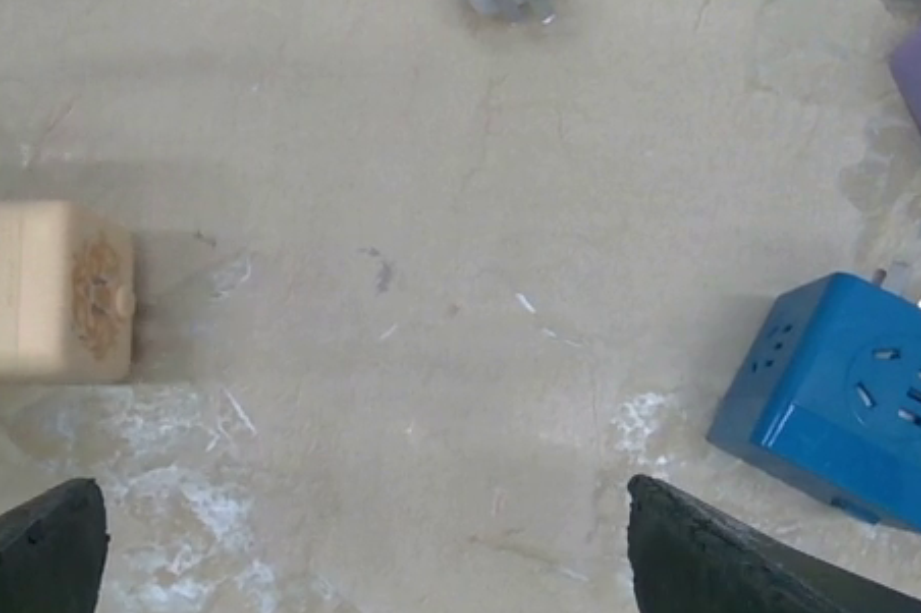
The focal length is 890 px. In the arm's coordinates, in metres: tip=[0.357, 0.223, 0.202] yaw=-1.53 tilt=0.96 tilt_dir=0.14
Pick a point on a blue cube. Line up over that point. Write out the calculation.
Blue cube: pixel (867, 396)
Where the gripper would land: (438, 491)
Error right in the picture ≈ 0.129 m
Error up in the picture ≈ 0.029 m
Picture right, in the arm's axes = (cos(yaw), sin(yaw)) = (cos(-1.53), sin(-1.53)) = (0.041, -0.999)
Picture up, in the arm's axes = (-sin(yaw), cos(yaw)) = (0.999, 0.041)
Move = error right × picture right + error up × picture up = 0.129 × (0.041, -0.999) + 0.029 × (0.999, 0.041) = (0.034, -0.128) m
Goal = tip + move = (0.357, 0.223) + (0.034, -0.128) = (0.391, 0.095) m
Length of the move = √(0.034² + (-0.128)²) = 0.132 m
Already lined up (within 0.02 m)? 0.132 ≥ 0.02, so no
